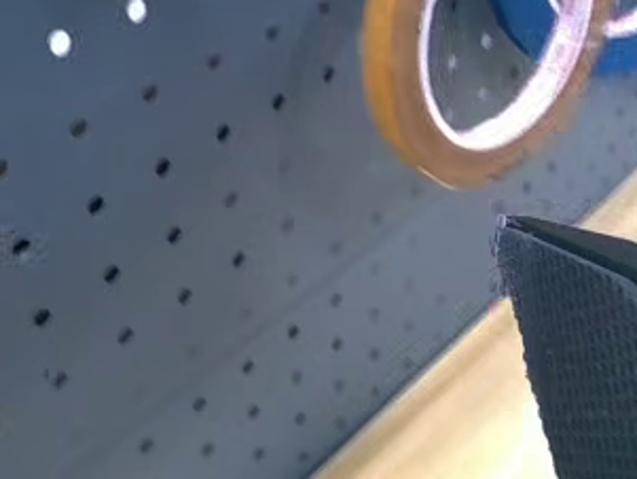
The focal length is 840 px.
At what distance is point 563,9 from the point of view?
300 mm

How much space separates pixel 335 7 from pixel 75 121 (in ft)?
0.326

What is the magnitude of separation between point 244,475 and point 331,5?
188 mm

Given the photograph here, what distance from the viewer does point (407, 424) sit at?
40.1cm

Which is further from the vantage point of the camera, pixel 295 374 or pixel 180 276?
pixel 295 374

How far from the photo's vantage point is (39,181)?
20.2cm

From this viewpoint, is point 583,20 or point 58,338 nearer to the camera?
point 58,338

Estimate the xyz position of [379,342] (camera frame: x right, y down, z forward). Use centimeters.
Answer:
(2.5, 4.5, 38.1)

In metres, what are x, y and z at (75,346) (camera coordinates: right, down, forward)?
(-0.070, 0.031, 0.237)

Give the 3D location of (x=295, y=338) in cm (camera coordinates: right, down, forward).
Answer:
(-1.0, 3.7, 32.7)

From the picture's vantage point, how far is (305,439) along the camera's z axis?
0.367 meters

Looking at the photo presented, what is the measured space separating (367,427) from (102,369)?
0.593ft

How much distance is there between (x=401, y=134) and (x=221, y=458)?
0.149 m

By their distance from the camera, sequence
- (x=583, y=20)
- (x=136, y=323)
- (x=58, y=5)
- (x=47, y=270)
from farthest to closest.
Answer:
(x=583, y=20) > (x=136, y=323) > (x=47, y=270) > (x=58, y=5)

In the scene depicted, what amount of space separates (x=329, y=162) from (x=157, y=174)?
78 mm

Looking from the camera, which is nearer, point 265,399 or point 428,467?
point 265,399

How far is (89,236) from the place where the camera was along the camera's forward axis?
22.3 cm

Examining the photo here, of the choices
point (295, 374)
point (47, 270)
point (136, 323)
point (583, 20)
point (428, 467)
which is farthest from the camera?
point (428, 467)

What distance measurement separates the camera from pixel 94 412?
25.7 cm

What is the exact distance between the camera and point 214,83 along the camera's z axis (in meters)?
0.236

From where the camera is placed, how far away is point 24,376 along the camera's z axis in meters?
0.227

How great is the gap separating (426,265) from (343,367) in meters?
0.059

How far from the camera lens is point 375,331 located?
37.5 cm
